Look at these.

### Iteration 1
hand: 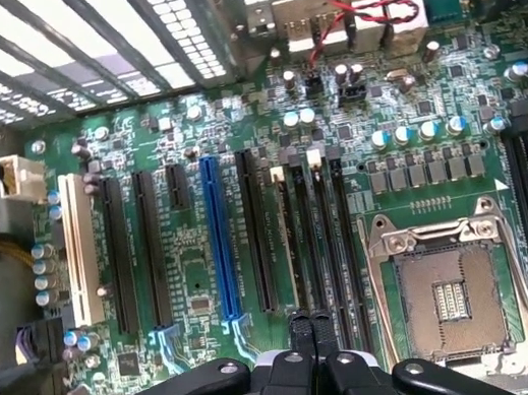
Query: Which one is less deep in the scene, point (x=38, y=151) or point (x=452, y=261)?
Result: point (x=452, y=261)

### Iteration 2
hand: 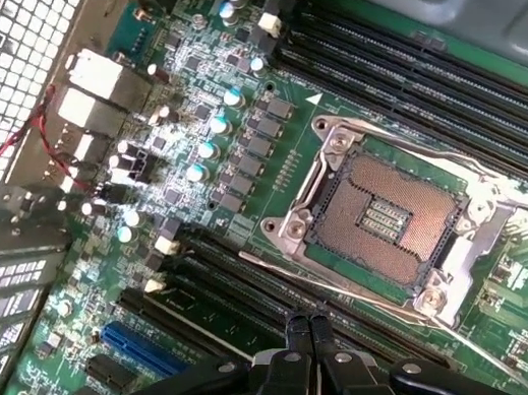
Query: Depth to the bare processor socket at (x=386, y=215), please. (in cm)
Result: 18.7
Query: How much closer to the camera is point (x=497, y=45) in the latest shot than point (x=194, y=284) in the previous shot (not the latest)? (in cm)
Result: 5.1
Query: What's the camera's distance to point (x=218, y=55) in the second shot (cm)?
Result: 21.0
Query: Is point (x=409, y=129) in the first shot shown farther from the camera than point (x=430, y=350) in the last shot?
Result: Yes
